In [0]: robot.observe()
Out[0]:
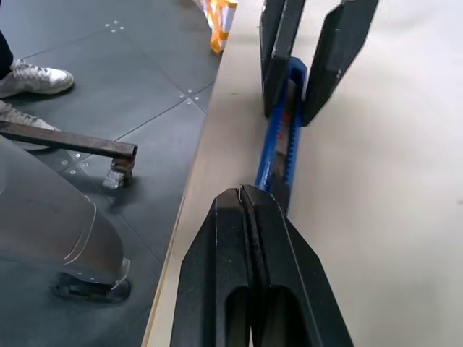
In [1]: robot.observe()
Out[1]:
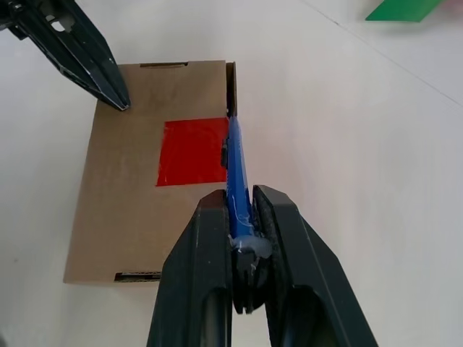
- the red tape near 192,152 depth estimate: 16 centimeters
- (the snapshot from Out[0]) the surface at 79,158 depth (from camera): 81 centimeters
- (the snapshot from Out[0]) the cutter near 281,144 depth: 12 centimeters
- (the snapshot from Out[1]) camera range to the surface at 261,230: 7 centimeters
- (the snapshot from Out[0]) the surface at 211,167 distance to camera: 12 centimeters
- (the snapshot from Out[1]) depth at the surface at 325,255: 6 centimeters
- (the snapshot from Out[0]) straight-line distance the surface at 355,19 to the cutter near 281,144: 6 centimeters
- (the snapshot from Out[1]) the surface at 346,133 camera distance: 24 centimeters
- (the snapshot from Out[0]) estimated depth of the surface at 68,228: 29 centimeters
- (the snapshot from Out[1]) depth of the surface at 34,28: 15 centimeters
